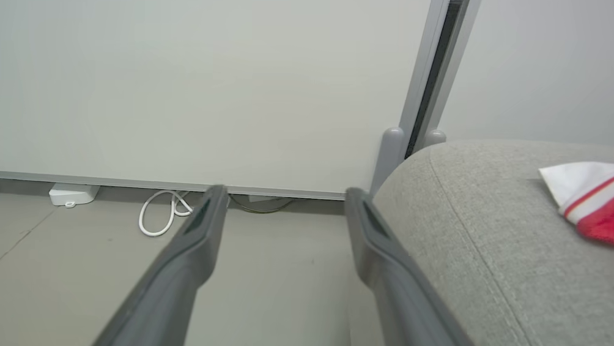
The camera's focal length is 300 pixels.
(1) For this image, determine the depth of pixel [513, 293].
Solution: 16 cm
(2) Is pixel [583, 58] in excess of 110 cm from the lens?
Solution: no
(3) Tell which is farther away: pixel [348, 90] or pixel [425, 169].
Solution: pixel [348, 90]
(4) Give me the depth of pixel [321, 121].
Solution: 57 cm
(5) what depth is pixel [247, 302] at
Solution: 51 cm
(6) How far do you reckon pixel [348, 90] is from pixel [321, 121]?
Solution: 7 cm
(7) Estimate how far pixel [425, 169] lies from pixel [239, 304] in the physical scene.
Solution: 39 cm
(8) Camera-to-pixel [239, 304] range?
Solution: 50 cm
